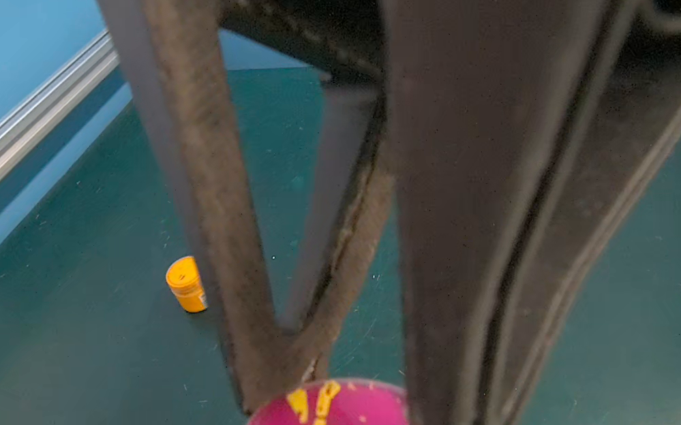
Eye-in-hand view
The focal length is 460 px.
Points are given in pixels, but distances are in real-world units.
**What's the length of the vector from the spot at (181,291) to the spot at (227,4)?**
Around 33.3 cm.

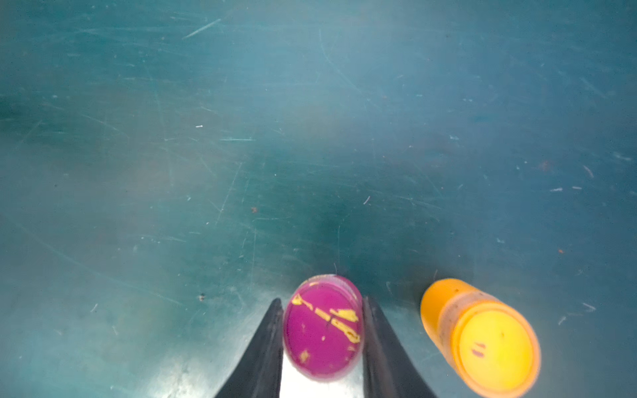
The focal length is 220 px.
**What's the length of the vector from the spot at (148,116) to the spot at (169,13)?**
Around 7.0 cm.

